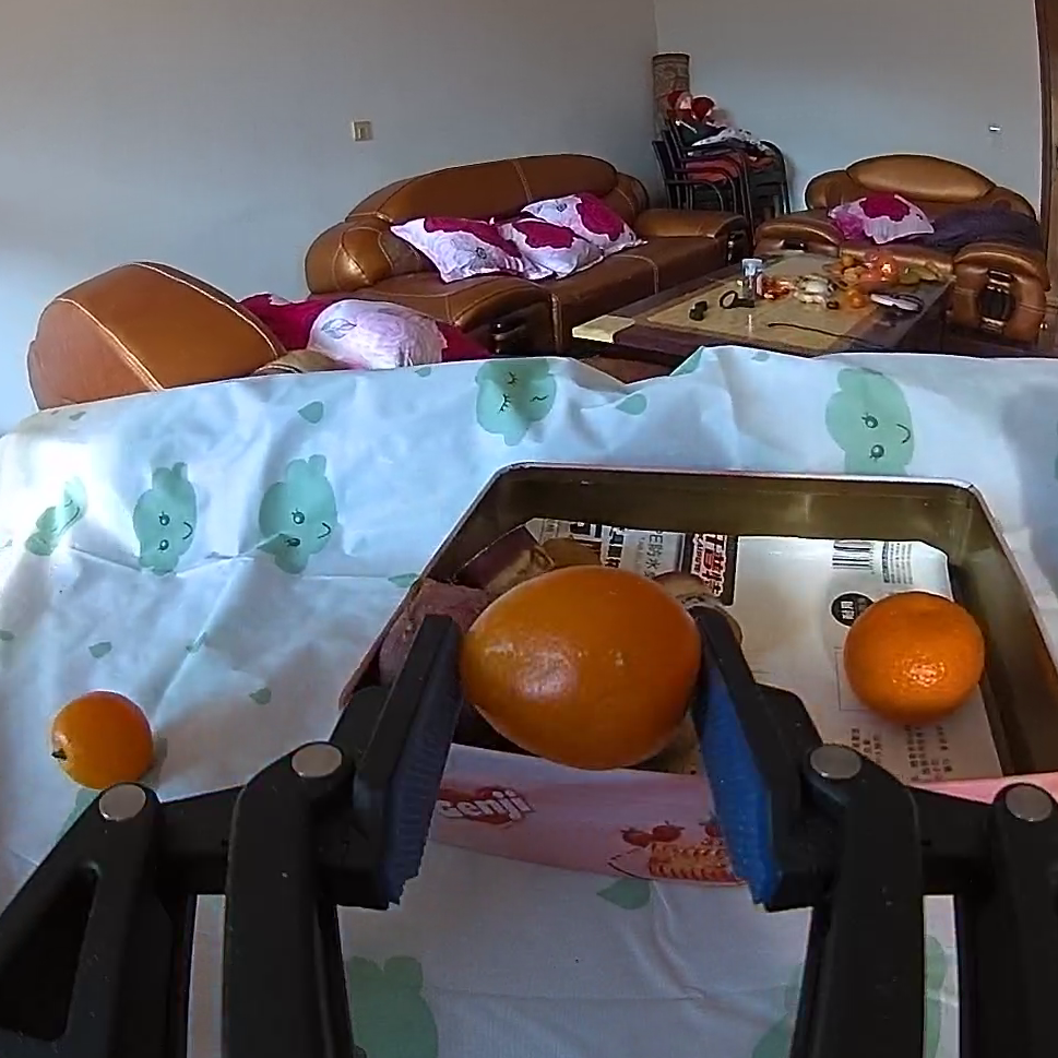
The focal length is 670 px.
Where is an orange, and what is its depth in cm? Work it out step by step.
Pixel: (582, 665)
Edges: (473, 625), (689, 701)
Size in pixels = sqrt((689 - 473)^2 + (701 - 625)^2) = 229 px
True size ≈ 3.7 cm
Distance = focal length * true size / size in pixels = 670 * 3.7 / 229 = 10.8 cm
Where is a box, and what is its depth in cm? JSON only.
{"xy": [503, 804], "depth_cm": 15.3}
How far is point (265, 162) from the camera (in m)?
2.269
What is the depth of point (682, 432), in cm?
29.7
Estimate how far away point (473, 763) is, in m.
0.149
